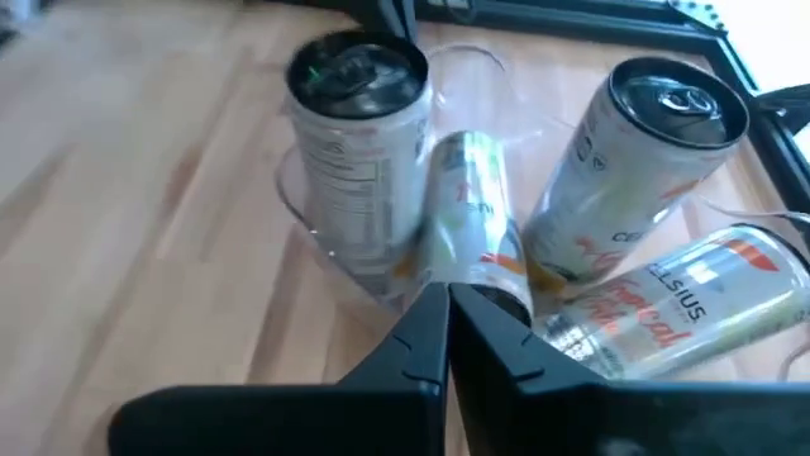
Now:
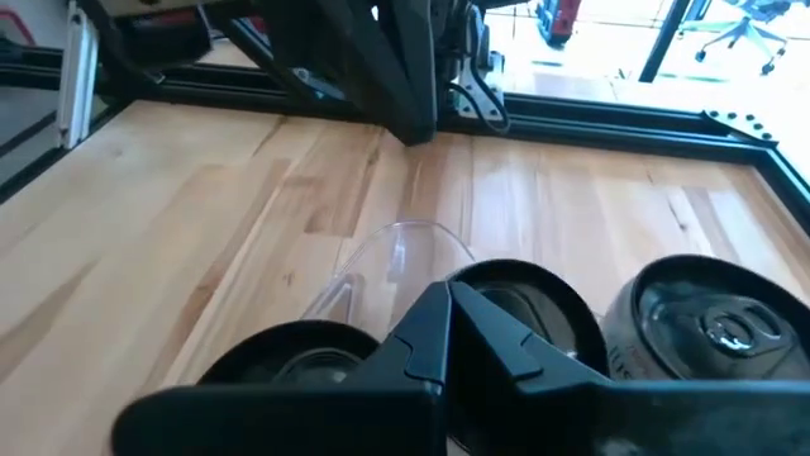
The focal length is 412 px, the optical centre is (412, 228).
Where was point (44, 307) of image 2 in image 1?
[36, 182]
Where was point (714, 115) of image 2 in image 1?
[676, 5]
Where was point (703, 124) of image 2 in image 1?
[664, 14]
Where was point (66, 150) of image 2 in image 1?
[16, 32]
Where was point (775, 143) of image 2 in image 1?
[725, 33]
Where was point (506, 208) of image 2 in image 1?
[470, 93]
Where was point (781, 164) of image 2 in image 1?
[728, 52]
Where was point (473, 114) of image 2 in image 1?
[440, 2]
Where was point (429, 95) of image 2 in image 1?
moved
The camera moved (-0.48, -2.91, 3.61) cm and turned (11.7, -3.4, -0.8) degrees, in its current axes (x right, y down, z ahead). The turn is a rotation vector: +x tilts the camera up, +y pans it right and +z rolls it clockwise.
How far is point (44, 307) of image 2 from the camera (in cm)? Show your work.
Same point in image 1: (36, 182)
Lens distortion: small
Without the rotation = (36, 182) rotated by (-11.7, 3.4, 0.8) degrees = (80, 262)
Shift in y = 262 - 307 = -45 px
Pixels from centre = 262 - 228 = 34 px
Depth = (focal length × move down - pixels from centre × move ahead) / shift = (412 × (-2.91) - 34 × 3.61) / (-45) = (-1198.92 - 122.74) / (-45) = -1321.66 / (-45) = 29.4 cm
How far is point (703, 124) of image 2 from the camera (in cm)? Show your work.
Same point in image 1: (664, 14)
Lens distortion: small
Without the rotation = (664, 14) rotated by (-11.7, 3.4, 0.8) degrees = (679, 110)
Shift in x = 679 - 703 = -24 px
Pixels from centre = 679 - 412 = 267 px
Depth = (focal length × move right - pixels from centre × move ahead) / shift = (412 × (-0.48) - 267 × 3.61) / (-24) = (-197.76 - 963.87) / (-24) = -1161.63 / (-24) = 48.4 cm
